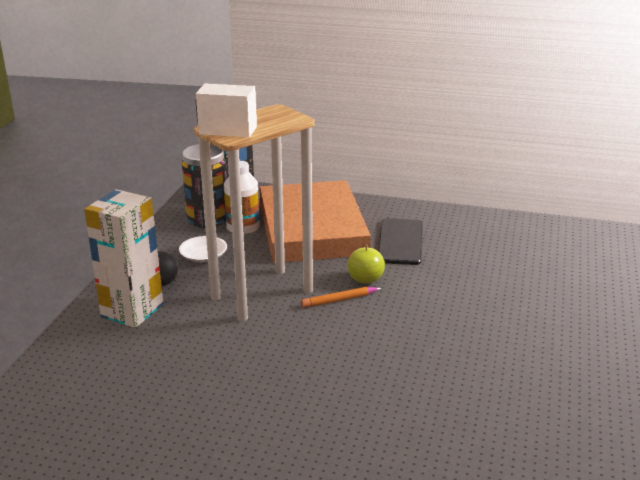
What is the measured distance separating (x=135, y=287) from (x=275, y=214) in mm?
252

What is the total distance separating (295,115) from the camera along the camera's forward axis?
1261 millimetres

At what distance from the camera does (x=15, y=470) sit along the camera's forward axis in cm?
103.1

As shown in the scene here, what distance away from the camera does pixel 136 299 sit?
4.186ft

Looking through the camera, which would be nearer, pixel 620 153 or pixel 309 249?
pixel 309 249

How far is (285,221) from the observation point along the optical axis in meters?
1.50

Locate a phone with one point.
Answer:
(401,241)

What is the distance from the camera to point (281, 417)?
111.2cm

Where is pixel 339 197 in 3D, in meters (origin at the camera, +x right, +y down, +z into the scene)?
(0.036, -0.078, 1.586)

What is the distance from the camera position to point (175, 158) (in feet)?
11.57

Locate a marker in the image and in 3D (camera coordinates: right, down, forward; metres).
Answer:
(337,296), at (0.027, 0.088, 1.344)

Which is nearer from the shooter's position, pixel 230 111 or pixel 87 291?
pixel 230 111

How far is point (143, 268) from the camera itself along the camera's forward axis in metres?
1.27

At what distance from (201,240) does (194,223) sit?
75mm

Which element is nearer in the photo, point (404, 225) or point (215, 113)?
point (215, 113)

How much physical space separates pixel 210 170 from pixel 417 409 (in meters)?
0.45

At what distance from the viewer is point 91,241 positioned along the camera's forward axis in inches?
49.18

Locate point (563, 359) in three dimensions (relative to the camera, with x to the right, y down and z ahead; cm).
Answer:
(34.3, 16.9, 121.7)

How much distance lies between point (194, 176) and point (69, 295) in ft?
4.13
